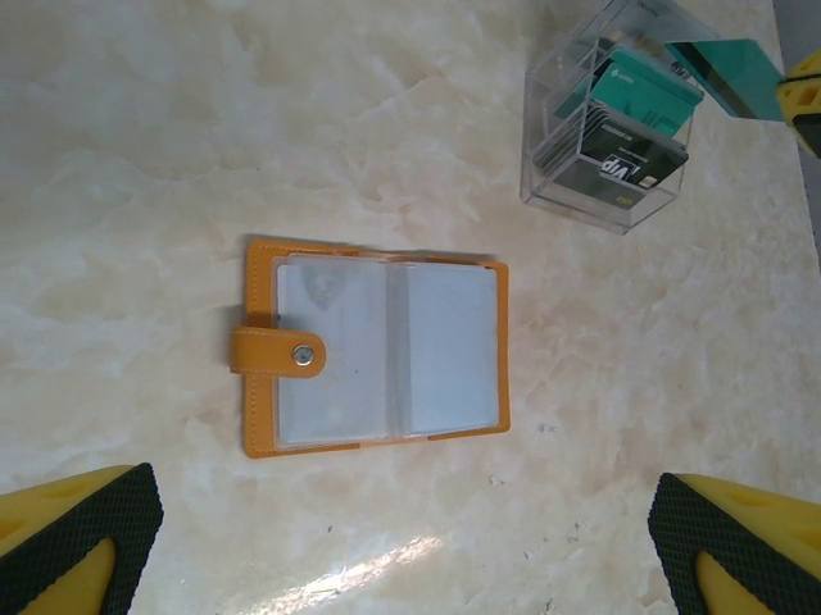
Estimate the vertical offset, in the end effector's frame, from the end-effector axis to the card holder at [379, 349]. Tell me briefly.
Go 0.061 metres down.
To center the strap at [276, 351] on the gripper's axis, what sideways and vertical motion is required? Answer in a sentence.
It's 0.058 metres left and 0.044 metres down in the gripper's frame.
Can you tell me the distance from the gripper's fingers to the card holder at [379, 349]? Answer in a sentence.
From the end effector fingertips to the card holder at [379, 349] it is 0.171 metres.
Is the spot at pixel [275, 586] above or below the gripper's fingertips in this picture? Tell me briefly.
In the picture, the spot at pixel [275, 586] is below the gripper's fingertips.
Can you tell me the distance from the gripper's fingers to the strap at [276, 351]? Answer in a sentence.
From the end effector fingertips to the strap at [276, 351] it is 0.147 metres.
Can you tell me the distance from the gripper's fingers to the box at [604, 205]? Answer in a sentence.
From the end effector fingertips to the box at [604, 205] it is 0.328 metres.
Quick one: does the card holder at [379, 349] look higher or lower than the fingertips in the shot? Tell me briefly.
In the shot, the card holder at [379, 349] appears higher than the fingertips.
